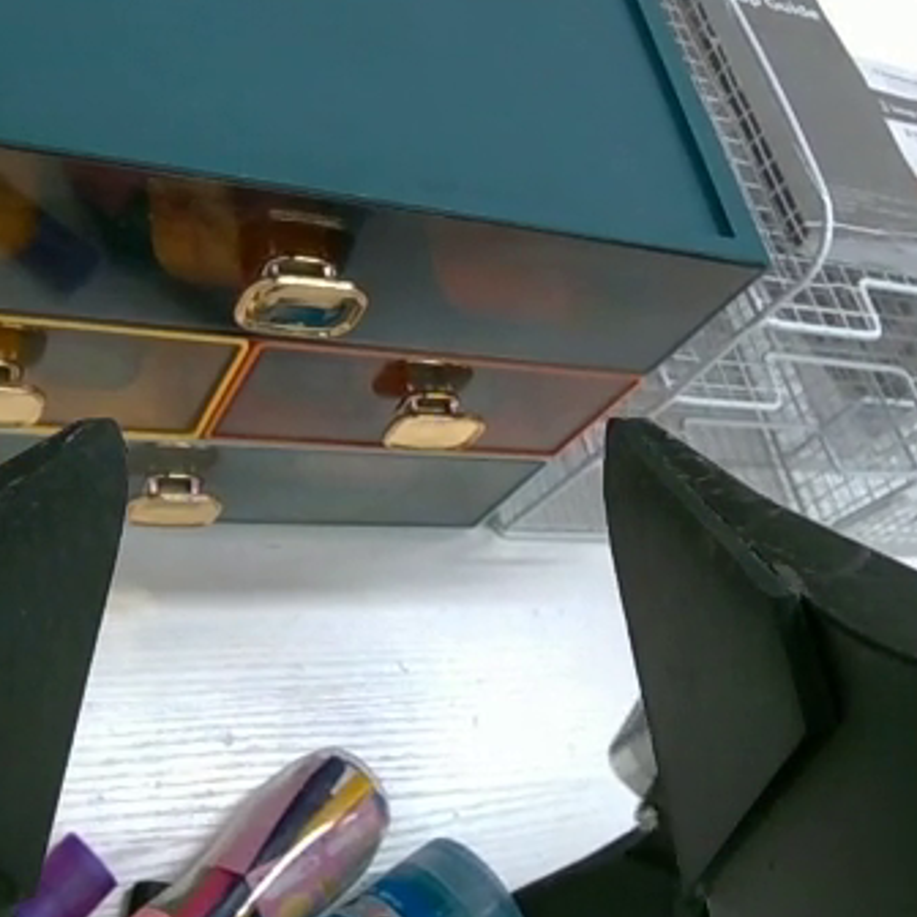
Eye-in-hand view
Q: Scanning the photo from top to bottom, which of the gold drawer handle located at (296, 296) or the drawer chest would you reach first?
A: The drawer chest
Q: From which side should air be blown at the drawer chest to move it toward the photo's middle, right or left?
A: Left
